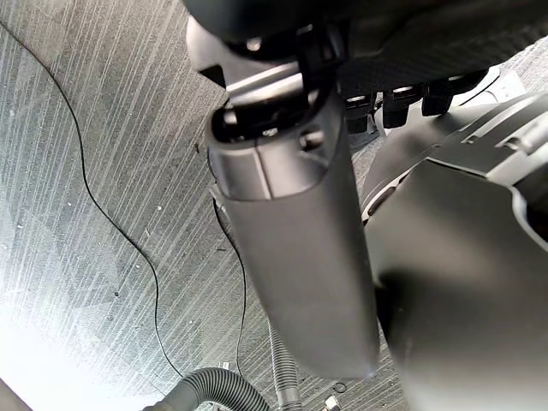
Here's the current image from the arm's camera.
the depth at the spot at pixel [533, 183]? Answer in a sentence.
Measured from the camera, the spot at pixel [533, 183] is 0.084 m away.
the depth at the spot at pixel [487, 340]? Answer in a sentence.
Measured from the camera, the spot at pixel [487, 340] is 0.064 m away.
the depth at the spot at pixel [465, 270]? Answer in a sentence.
Measured from the camera, the spot at pixel [465, 270] is 0.078 m away.
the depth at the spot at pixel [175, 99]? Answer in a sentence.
Measured from the camera, the spot at pixel [175, 99] is 0.675 m away.
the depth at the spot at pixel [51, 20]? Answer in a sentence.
Measured from the camera, the spot at pixel [51, 20] is 0.654 m away.
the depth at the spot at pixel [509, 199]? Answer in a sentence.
Measured from the camera, the spot at pixel [509, 199] is 0.081 m away.
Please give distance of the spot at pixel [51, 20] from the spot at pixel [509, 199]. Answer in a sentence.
The spot at pixel [51, 20] and the spot at pixel [509, 199] are 1.007 m apart.
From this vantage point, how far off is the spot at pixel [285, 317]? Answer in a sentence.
The distance from the camera to the spot at pixel [285, 317] comes out to 0.065 m.
